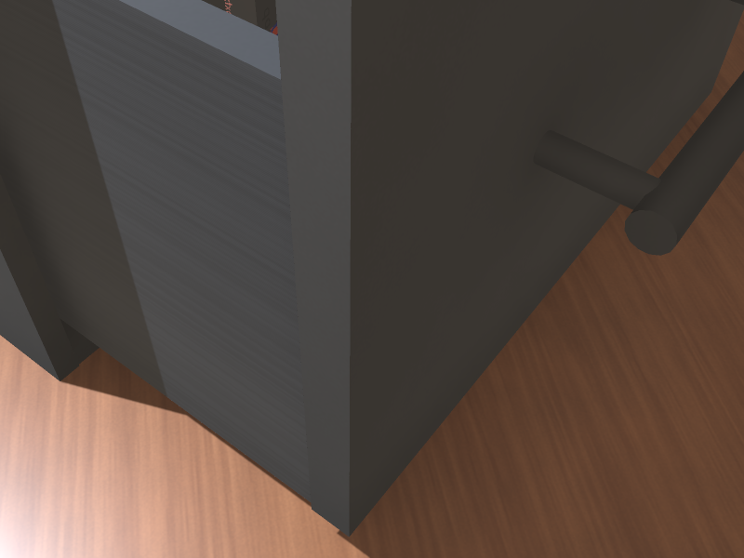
From the camera's point of view, is the spot at [697, 294] more than 0.1 meters away? (yes/no)
Answer: yes
I want to know how far the spot at [31, 194] is from the camera.
Answer: About 0.203 meters from the camera.
From this vantage point, how far off is the spot at [543, 305]?
Answer: It's about 0.268 meters away.
